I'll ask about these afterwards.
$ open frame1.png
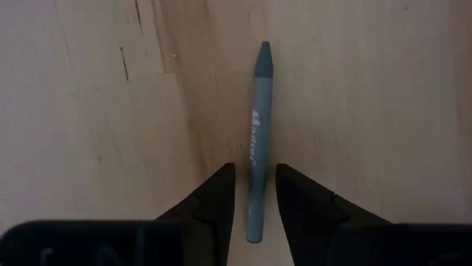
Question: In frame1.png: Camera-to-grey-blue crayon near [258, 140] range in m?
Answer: about 0.108 metres

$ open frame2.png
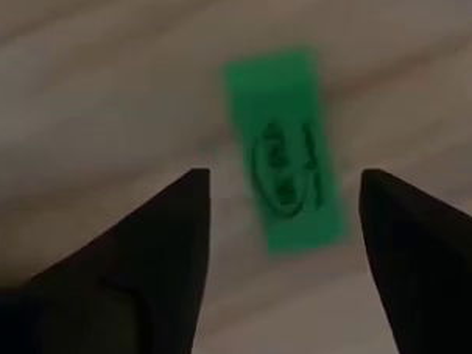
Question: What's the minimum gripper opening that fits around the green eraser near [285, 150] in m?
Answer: about 0.021 metres

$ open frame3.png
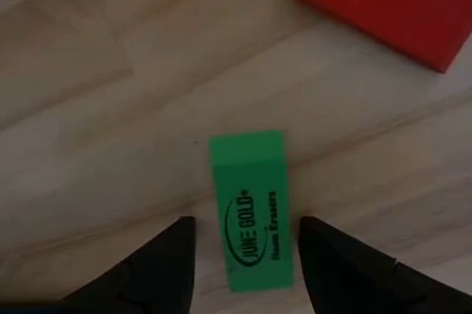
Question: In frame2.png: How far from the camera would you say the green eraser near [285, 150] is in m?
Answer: about 0.121 metres

